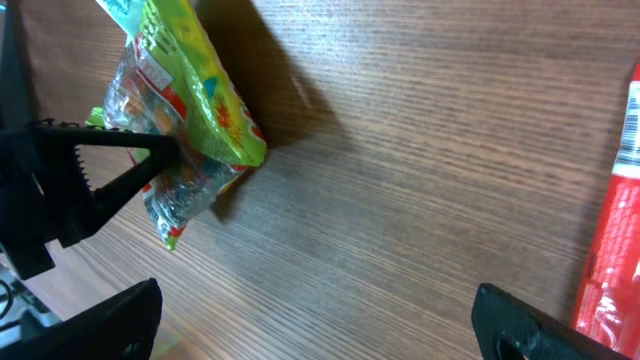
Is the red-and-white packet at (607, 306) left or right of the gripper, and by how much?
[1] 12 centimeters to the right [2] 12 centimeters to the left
[1] 12 centimeters to the right
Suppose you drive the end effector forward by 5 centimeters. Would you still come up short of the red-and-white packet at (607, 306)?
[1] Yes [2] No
[2] No
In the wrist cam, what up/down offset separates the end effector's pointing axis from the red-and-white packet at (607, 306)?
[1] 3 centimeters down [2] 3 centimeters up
[1] 3 centimeters down
